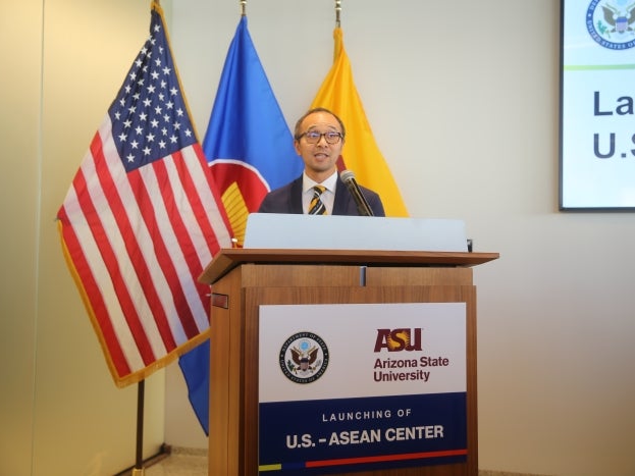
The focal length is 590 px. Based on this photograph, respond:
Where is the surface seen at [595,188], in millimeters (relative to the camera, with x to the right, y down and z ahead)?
(1275, -229, 2678)

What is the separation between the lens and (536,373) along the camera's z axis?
2719 millimetres

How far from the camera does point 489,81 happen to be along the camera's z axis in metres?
2.86

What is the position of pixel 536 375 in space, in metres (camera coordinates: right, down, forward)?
(1.02, 0.64, 2.72)

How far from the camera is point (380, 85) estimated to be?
2.98 meters

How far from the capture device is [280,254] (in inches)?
46.8

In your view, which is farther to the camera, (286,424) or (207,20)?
(207,20)

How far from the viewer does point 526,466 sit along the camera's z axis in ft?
8.88

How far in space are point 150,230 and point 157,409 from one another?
114 centimetres

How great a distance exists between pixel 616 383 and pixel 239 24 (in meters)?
2.48

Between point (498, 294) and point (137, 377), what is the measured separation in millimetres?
1656

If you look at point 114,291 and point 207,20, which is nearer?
point 114,291

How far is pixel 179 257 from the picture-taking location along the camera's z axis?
2.43m

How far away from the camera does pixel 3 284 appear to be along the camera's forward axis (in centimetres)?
231

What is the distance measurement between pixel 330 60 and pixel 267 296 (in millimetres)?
2124

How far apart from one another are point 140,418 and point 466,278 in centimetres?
166

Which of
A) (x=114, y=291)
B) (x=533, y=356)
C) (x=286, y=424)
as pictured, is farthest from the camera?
(x=533, y=356)

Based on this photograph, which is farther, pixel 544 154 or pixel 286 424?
pixel 544 154

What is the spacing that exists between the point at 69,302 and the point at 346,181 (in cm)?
155

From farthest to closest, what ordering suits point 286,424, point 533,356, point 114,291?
point 533,356, point 114,291, point 286,424

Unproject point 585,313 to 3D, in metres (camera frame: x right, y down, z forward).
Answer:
(1.23, 0.35, 2.69)

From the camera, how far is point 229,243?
2481mm

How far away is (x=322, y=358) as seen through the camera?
1.21 metres
